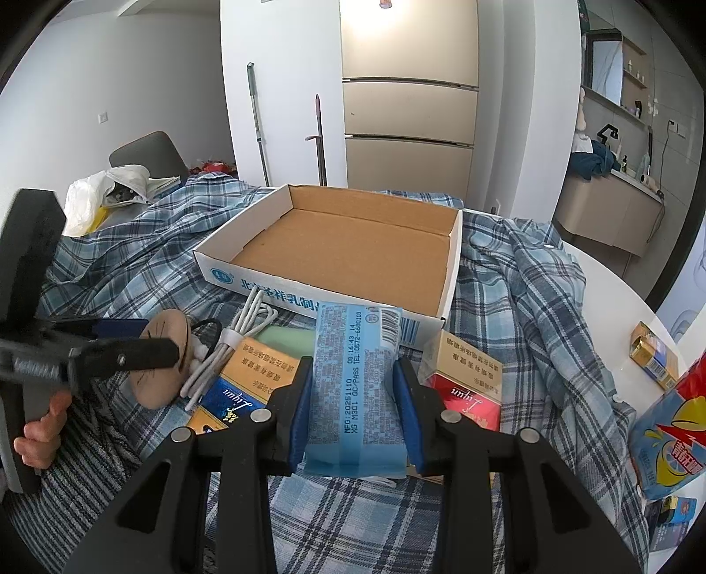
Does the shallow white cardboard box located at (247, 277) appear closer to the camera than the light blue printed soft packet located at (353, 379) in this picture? no
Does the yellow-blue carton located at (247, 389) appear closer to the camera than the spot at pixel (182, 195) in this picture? yes
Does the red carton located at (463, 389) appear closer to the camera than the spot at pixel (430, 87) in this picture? yes
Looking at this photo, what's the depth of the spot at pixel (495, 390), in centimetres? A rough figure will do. approximately 15 cm
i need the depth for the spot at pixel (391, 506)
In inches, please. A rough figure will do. approximately 5 in
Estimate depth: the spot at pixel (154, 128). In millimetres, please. approximately 1771 mm
